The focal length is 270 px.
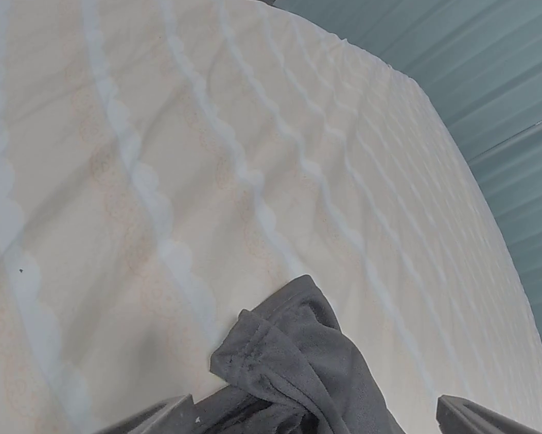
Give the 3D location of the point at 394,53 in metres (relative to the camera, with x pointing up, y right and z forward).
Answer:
(0.966, 0.655, 1.339)

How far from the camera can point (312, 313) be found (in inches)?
6.40

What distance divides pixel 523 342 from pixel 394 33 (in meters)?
1.642

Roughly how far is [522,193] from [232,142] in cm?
148.9

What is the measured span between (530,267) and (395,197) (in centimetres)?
141.8

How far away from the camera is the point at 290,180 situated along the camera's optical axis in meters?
0.229

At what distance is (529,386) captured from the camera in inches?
17.00

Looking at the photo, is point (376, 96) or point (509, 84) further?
point (509, 84)

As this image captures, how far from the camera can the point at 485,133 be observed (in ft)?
3.506

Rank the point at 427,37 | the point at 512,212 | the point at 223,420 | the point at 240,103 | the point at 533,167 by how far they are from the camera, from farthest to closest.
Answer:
the point at 427,37, the point at 512,212, the point at 533,167, the point at 240,103, the point at 223,420

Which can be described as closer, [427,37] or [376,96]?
[376,96]

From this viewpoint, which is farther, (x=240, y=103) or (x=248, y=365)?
(x=240, y=103)

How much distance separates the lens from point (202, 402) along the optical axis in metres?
0.111

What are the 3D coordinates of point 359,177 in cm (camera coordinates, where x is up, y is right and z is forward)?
(4.8, 9.9, 30.0)

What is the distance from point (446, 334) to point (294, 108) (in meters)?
0.327

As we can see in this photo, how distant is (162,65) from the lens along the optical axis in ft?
0.705

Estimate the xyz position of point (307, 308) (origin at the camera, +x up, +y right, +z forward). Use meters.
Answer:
(-0.059, 0.023, 0.163)

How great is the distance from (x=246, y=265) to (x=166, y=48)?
21.0cm

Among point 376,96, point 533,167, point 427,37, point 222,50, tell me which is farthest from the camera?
point 427,37

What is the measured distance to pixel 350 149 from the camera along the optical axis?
31.8 centimetres

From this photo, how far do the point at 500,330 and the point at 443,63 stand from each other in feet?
4.485

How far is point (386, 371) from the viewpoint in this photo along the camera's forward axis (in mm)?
184

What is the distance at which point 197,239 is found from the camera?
15.8 cm
